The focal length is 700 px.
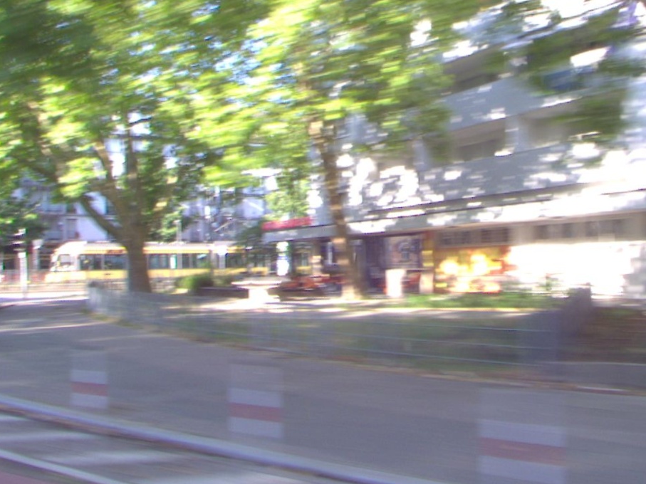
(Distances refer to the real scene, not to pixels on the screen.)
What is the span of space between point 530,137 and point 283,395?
20.5 meters

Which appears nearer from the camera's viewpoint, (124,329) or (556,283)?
(124,329)

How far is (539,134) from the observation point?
26.3 m

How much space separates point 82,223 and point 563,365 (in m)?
73.4

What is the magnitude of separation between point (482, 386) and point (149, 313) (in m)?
10.6

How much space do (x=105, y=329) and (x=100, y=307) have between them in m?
4.76

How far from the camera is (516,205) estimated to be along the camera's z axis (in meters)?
23.7

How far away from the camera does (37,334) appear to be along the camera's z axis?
1619 centimetres

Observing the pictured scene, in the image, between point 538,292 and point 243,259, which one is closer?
point 538,292

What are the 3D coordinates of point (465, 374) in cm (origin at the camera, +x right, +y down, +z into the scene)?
(185, 164, 883)

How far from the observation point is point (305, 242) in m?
44.4

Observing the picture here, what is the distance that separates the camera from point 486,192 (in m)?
27.1

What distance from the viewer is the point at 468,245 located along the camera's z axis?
94.5 feet

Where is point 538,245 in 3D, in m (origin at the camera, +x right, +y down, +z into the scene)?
(7.99, 0.14, 25.16)

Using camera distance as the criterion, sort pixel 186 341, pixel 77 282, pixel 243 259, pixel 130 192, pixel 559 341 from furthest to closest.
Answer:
pixel 77 282 > pixel 243 259 > pixel 130 192 > pixel 186 341 > pixel 559 341

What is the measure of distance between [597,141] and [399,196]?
58.0 ft

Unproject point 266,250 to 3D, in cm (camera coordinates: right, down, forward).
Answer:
(-332, 53, 4235)

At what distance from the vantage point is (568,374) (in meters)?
7.77

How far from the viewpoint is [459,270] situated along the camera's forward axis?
2884 cm

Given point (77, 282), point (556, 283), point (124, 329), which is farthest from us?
point (77, 282)

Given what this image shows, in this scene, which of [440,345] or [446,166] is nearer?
[440,345]

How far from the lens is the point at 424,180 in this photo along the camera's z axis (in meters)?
30.3

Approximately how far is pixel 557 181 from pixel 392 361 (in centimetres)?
1600
